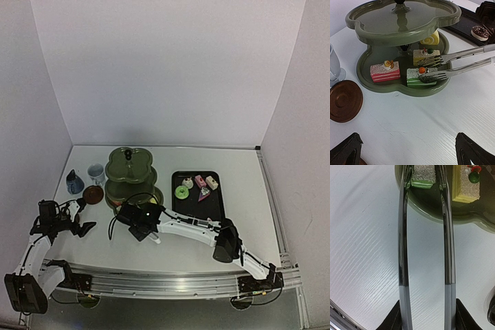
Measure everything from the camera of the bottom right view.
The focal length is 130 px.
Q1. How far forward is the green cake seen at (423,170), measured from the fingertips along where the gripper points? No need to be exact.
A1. About 9 cm

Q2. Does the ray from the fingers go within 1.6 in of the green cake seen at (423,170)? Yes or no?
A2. No

